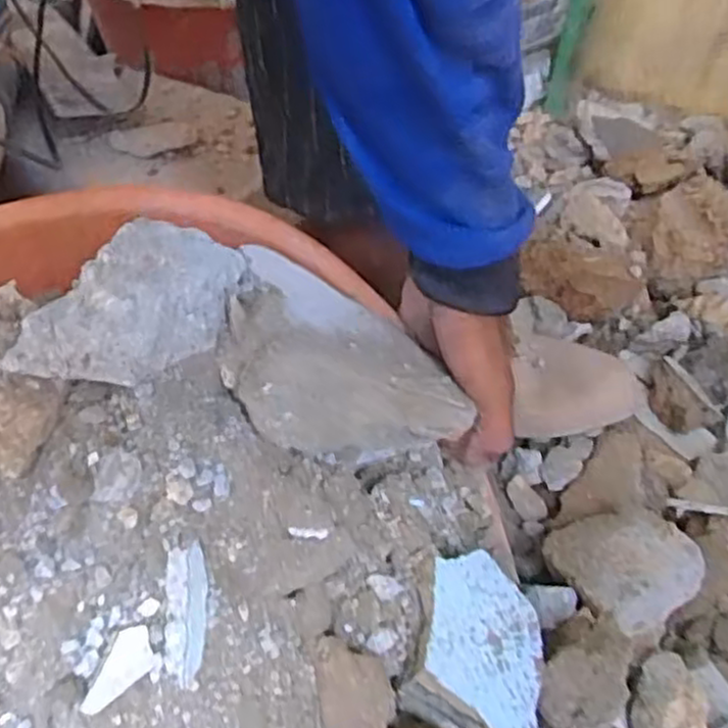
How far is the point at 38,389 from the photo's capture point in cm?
35.5

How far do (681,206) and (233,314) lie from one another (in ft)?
1.652

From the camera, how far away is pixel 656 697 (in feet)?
1.296

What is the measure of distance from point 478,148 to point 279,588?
218 mm

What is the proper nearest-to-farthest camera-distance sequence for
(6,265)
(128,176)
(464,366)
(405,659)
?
(405,659)
(464,366)
(6,265)
(128,176)

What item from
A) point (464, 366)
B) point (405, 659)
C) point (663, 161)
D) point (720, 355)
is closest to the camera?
point (405, 659)

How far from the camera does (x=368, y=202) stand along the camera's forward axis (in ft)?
1.706

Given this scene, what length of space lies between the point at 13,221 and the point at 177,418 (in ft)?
0.696

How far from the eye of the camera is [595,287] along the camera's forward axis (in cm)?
65.2

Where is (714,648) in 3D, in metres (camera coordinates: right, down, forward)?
(0.200, 0.163, 0.446)

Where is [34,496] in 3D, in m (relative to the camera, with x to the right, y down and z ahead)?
(-0.150, 0.060, 0.354)

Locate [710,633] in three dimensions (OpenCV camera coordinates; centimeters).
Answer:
(19.9, 15.5, 45.0)

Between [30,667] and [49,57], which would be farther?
[49,57]

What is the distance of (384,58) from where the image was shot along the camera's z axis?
0.307 m

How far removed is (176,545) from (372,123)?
0.207 m

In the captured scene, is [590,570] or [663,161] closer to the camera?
[590,570]

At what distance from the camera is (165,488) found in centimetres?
36.1

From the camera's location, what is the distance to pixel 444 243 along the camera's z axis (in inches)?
15.15

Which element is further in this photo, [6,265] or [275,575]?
[6,265]

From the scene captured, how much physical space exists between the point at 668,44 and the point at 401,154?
79.3 centimetres

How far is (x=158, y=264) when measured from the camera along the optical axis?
1.215 feet

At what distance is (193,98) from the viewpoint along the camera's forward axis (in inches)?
30.97

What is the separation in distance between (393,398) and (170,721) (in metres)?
0.178
